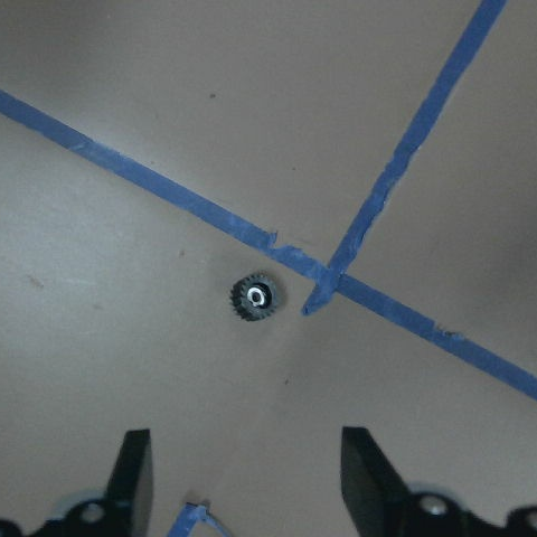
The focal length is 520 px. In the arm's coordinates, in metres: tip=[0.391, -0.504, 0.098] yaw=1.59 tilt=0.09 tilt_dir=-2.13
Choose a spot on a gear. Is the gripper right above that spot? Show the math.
Gear: pixel (255, 301)
Spot straight below the gripper: (246, 368)
Offset right in the picture ≈ 0.005 m
Offset up in the picture ≈ 0.035 m
Picture right, in the arm's axes = (cos(yaw), sin(yaw)) = (cos(1.59), sin(1.59)) = (-0.019, 1.000)
Picture up, in the arm's axes = (-sin(yaw), cos(yaw)) = (-1.000, -0.019)
Move = offset right × picture right + offset up × picture up = 0.005 × (-0.019, 1.000) + 0.035 × (-1.000, -0.019) = (-0.035, 0.004) m
Goal = tip + move = (0.391, -0.504) + (-0.035, 0.004) = (0.356, -0.500) m
Length of the move = √((-0.035)² + 0.004²) = 0.035 m
Lined up (within 0.02 m)? 0.035 ≥ 0.02, so no
